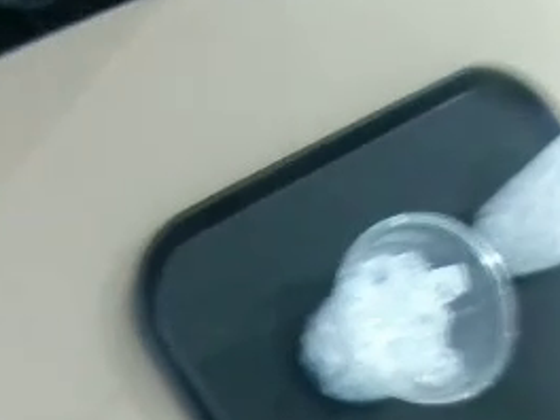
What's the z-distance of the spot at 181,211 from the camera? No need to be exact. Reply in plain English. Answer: Seen from the camera, the spot at 181,211 lies at a depth of 0.46 m.
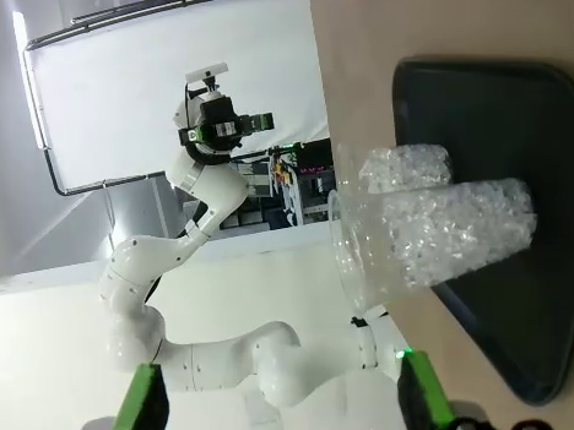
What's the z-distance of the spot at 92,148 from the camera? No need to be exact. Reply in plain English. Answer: Seen from the camera, the spot at 92,148 lies at a depth of 2.28 m.
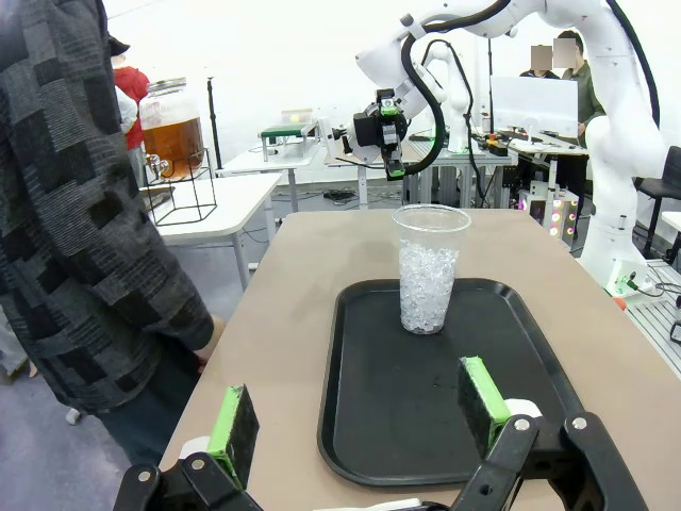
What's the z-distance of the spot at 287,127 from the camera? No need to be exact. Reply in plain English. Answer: Seen from the camera, the spot at 287,127 lies at a depth of 2.31 m.
